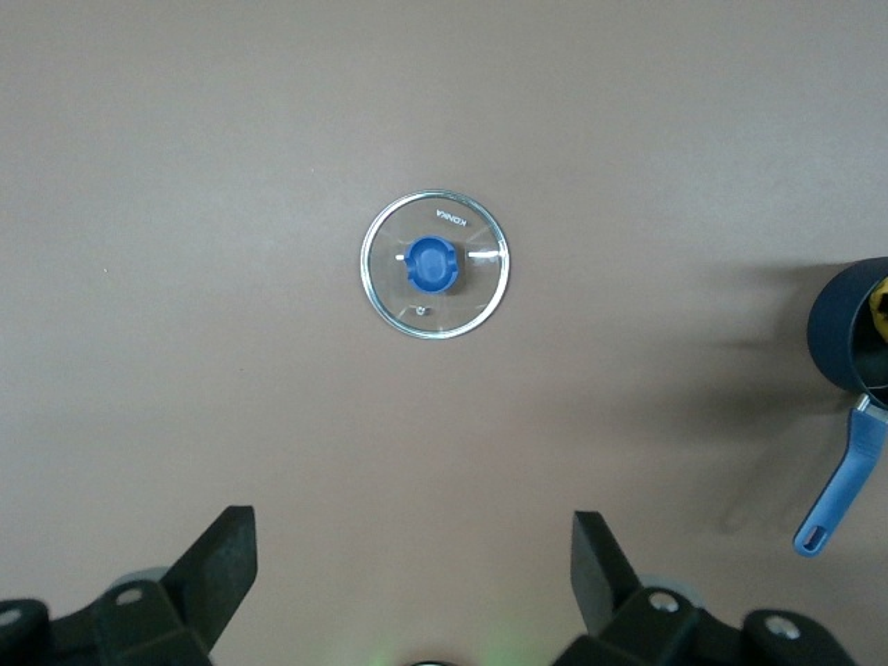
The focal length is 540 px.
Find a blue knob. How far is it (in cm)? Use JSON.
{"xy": [433, 267], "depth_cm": 57.8}
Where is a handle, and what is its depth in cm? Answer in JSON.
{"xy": [867, 422], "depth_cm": 55.2}
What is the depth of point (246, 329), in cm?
66.0
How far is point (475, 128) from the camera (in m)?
0.61
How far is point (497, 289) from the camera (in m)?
0.63
